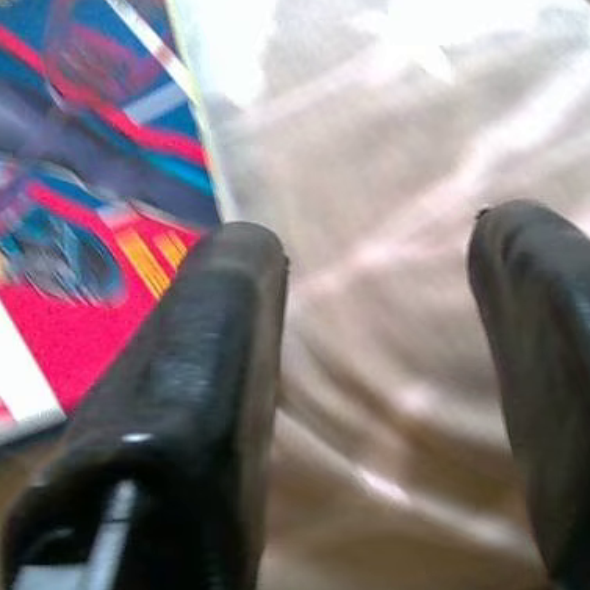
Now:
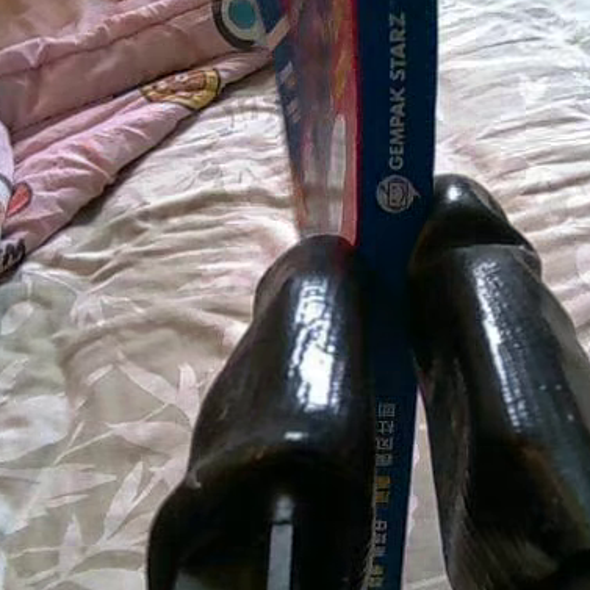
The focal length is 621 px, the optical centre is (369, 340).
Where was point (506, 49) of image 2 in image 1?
out of view
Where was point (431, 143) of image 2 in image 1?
moved
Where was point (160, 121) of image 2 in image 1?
out of view
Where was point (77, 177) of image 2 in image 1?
out of view
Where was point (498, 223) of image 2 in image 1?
on the gripper
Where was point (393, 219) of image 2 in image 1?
moved
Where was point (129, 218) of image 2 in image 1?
out of view
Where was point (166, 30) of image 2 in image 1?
out of view
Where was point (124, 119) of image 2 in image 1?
out of view
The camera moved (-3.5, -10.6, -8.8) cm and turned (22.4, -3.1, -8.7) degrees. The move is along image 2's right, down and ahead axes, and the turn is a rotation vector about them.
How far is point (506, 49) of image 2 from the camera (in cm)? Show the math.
In image 1: out of view, so can't triangulate
Depth by eye ~ 58.2 cm
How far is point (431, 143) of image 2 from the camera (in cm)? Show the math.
In image 1: it moved, so can't triangulate
Depth by eye ~ 7.2 cm
